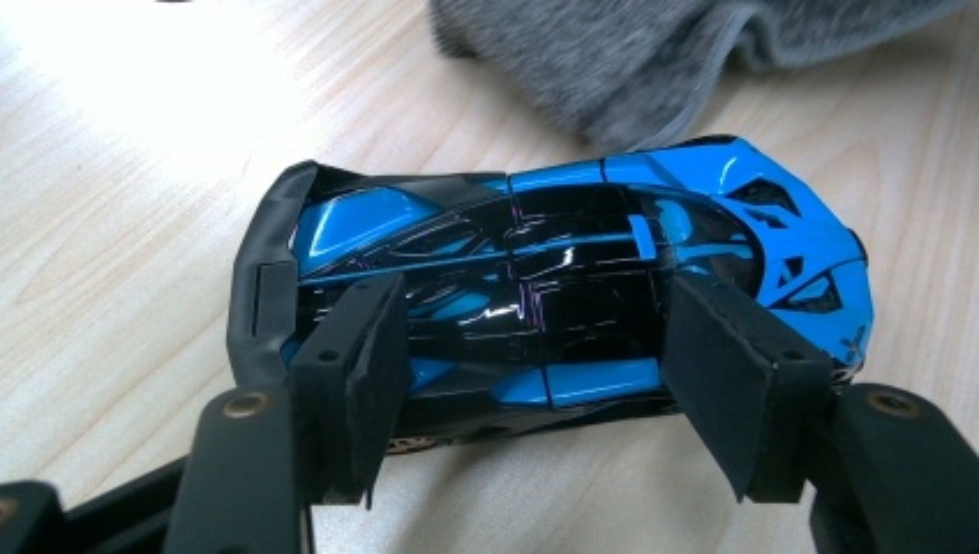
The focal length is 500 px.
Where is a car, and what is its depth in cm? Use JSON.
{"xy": [539, 255], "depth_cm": 11.7}
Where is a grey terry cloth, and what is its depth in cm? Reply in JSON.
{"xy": [613, 63], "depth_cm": 15.7}
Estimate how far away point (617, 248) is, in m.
0.119
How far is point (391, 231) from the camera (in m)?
0.122
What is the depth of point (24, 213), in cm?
16.3
